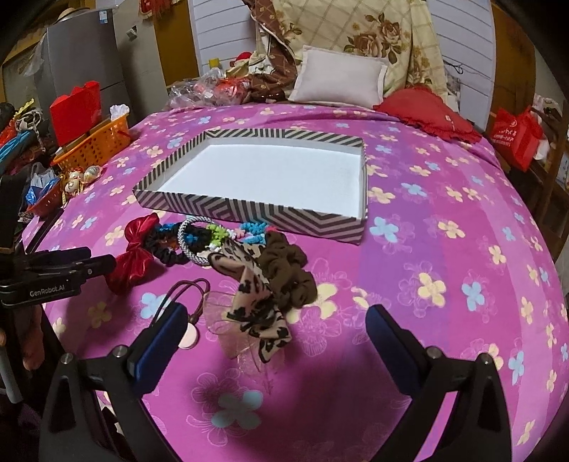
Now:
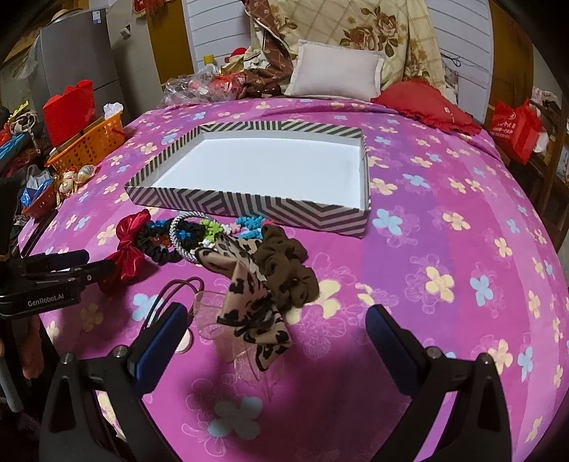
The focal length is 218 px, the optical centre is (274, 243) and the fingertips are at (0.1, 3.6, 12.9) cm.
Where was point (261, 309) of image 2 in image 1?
[264, 308]
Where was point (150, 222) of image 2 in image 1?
[158, 225]
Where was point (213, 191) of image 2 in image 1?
[219, 198]
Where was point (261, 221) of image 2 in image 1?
[264, 227]
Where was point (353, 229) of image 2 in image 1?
[350, 236]
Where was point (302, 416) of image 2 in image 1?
[299, 408]
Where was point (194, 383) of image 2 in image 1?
[200, 377]
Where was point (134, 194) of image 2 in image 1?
[142, 197]
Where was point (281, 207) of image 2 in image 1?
[283, 214]
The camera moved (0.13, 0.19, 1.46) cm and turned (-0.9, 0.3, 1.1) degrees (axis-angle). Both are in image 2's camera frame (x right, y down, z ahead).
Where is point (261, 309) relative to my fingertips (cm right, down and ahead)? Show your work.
In image 1: (264, 308)
Lens distortion: small
Without the rotation = (264, 308) rotated by (0.9, -0.3, -1.1) degrees = (264, 304)
Shift in y = 304 - 309 = -5 px, too small to triangulate
Depth by eye ≈ 12.8 cm
Right of the camera = (x - centre x) × depth / focal length = (261 - 274) × 12.8 / 218 = -0.8 cm
Down from the camera = (y - centre y) × depth / focal length = (309 - 243) × 12.8 / 218 = 3.9 cm
From the fingertips = (right, down, depth) - fingertips = (-0.8, 3.9, 12.8) - (0.1, 3.6, 12.9) = (-0.9, 0.3, -0.1) cm
Would closing now pinch that exact spot? yes
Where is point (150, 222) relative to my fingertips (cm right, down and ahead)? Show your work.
In image 1: (158, 225)
Lens distortion: too large to triangulate
Depth by eye ≈ 22.3 cm
Right of the camera ≈ -14.5 cm
Down from the camera ≈ -2.4 cm
From the fingertips = (right, down, depth) - fingertips = (-14.5, -2.4, 22.3) - (0.1, 3.6, 12.9) = (-14.6, -6.0, 9.4) cm
Would closing now pinch that exact spot? no
